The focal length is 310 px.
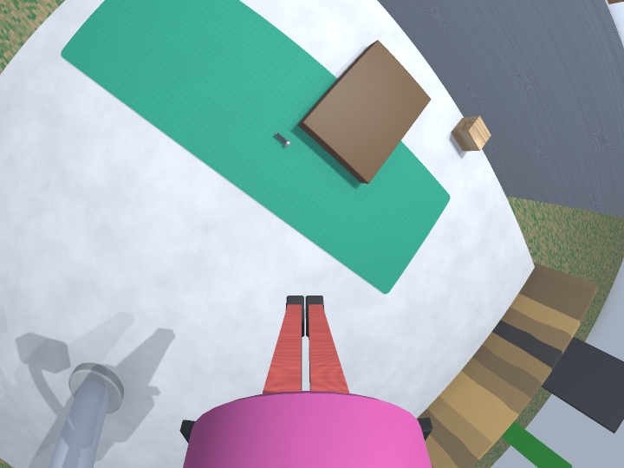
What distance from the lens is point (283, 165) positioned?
15.40 inches

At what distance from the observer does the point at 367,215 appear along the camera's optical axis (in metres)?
0.445

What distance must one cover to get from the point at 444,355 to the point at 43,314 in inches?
28.51

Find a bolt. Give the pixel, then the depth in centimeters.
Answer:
(282, 139), 37.7 centimeters

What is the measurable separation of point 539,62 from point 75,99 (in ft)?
2.614

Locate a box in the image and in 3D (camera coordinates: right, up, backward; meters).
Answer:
(366, 112), at (0.072, 0.162, -0.385)

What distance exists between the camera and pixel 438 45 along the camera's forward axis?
62.3 cm

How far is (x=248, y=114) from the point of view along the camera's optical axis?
1.191 ft

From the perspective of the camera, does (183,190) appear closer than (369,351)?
Yes

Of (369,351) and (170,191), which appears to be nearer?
(170,191)

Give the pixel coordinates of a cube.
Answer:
(471, 133)

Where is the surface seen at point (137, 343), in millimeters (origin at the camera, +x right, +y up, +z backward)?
(-248, -156, -372)

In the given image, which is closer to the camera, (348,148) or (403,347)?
(348,148)

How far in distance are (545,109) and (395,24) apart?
41.5 cm

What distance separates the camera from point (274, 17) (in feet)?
1.131

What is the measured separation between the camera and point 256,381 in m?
0.444

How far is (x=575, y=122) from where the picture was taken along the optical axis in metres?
0.469

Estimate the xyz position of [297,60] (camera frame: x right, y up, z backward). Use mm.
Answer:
(-19, 231, -367)

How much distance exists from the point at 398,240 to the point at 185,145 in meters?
0.337

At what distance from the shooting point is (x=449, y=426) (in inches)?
20.77
